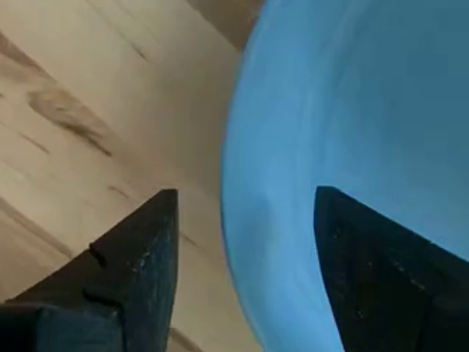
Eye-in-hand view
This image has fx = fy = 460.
Prompt: Measured only along the gripper's pointing direction, how far away from the fingertips is the blue plate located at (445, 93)?
Response: roughly 2.1 cm

Prompt: how much left or right till im lined up with the blue plate
Response: 5.2 cm to the right

Prompt: in my own camera frame should I move up or down so I'm pointing straight at the blue plate
Response: up

